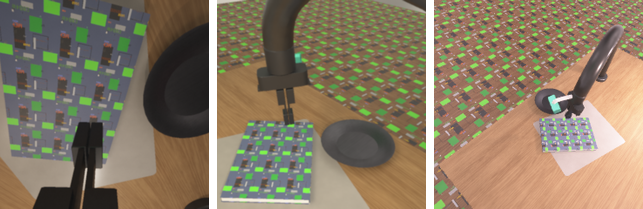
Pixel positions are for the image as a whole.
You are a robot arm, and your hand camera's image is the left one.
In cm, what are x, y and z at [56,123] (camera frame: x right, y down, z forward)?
(-7.5, 3.0, 19.9)

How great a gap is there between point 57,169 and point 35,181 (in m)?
0.06

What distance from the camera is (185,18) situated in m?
0.17

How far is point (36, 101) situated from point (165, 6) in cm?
20.4

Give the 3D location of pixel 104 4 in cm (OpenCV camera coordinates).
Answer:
(-0.1, -10.8, 14.0)

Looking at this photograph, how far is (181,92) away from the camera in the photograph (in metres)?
0.20

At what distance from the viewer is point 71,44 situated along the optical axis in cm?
15.4

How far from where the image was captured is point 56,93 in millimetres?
178

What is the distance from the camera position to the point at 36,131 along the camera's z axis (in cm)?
20.2

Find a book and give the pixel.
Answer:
(64, 70)

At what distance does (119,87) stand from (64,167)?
0.20 metres

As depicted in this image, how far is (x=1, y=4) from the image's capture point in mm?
132

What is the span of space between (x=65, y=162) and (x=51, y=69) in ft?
0.59

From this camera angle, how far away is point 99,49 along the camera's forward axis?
15.9 centimetres

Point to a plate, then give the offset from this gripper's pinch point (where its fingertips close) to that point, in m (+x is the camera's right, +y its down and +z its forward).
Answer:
[196, 81], offset (0.149, -0.058, 0.087)

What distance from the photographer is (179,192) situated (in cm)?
33.3
